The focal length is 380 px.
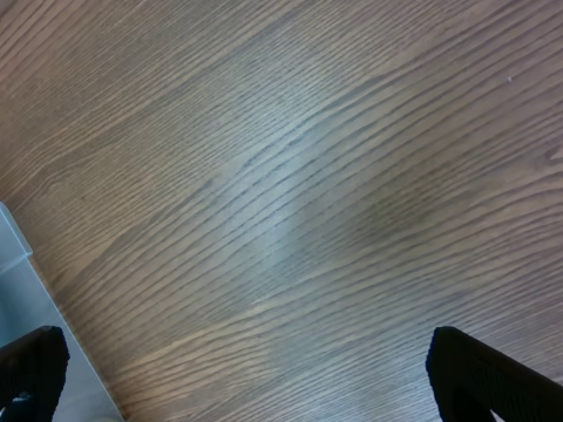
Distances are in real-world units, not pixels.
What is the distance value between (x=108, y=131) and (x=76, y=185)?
2.57 inches

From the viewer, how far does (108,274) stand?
1.217 feet

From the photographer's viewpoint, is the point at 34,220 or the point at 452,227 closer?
the point at 452,227

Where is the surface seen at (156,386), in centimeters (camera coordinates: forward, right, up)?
(37.9, -12.9, -18.1)

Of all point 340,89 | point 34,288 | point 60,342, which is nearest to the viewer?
point 60,342

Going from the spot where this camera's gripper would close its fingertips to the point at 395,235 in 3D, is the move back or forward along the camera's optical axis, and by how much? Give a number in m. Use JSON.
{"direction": "forward", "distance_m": 0.237}

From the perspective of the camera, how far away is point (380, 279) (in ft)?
1.108

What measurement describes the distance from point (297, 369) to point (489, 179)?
9.13 inches

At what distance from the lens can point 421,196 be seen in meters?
0.325

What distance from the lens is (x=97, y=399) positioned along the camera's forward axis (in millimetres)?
388

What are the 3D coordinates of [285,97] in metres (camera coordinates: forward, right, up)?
(0.328, 0.003, 0.097)

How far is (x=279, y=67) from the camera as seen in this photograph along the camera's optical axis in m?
0.325

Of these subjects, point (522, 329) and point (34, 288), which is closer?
point (522, 329)

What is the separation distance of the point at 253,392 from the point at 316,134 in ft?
0.820

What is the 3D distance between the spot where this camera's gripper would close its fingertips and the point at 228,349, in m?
0.291

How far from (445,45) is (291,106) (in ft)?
0.415

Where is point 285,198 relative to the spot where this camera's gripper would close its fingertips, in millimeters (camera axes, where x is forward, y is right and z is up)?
(245, 13, 45)

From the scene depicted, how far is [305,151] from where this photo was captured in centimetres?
33.2

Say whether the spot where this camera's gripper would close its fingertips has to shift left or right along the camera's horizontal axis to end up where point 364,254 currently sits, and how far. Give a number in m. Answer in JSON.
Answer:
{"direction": "right", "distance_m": 0.080}

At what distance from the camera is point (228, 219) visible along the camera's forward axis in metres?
0.348

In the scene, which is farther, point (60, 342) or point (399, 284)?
point (399, 284)

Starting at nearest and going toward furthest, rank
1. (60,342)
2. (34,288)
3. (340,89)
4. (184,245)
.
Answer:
(60,342)
(340,89)
(184,245)
(34,288)

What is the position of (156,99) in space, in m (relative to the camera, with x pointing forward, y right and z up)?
(0.342, -0.116, 0.104)

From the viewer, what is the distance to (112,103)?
0.348 m

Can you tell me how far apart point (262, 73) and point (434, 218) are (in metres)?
0.189

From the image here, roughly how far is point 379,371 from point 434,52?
272 millimetres

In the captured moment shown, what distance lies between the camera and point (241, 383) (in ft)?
1.204
